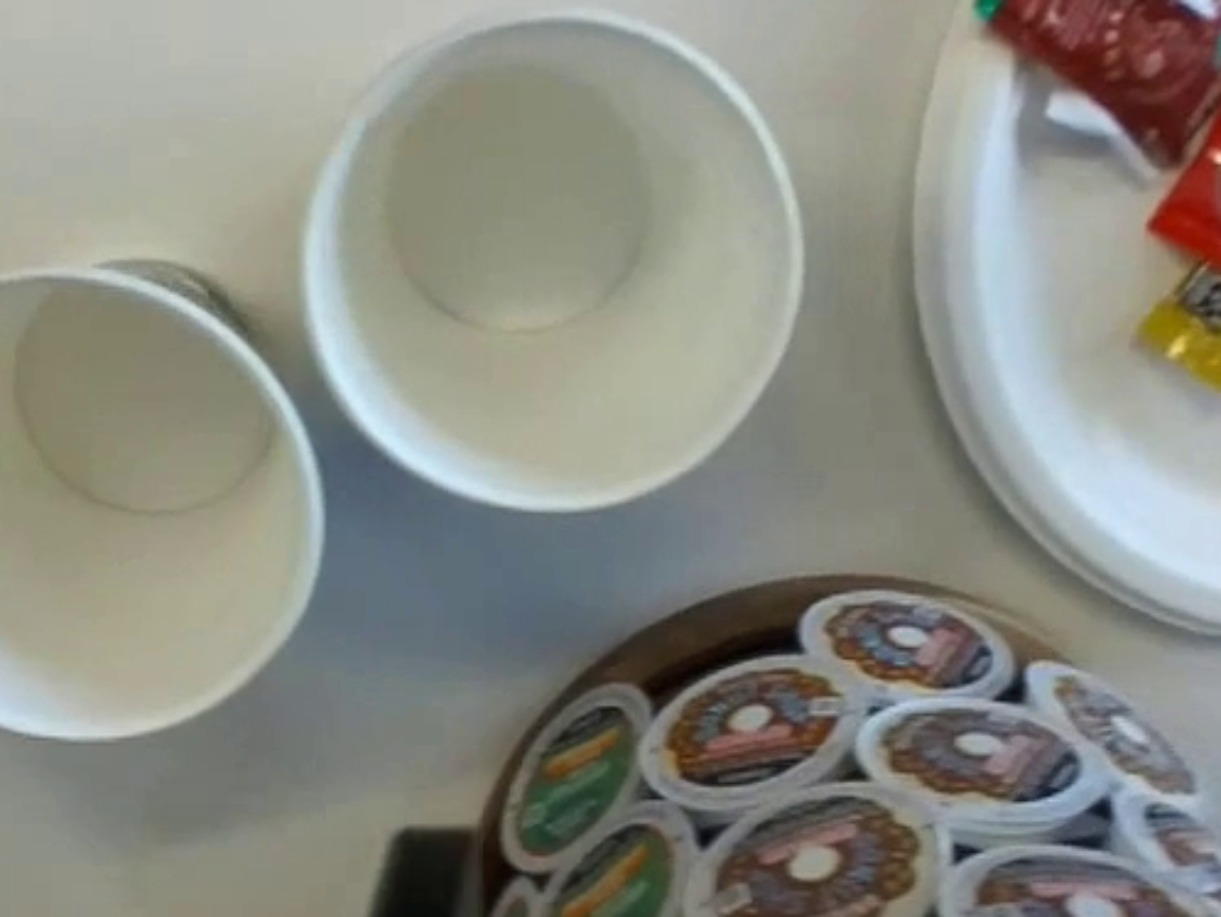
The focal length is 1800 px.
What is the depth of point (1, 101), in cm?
40.4
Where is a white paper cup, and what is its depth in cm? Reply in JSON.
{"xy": [552, 216], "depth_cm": 41.9}
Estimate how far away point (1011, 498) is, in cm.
44.7
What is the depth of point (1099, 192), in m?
0.43
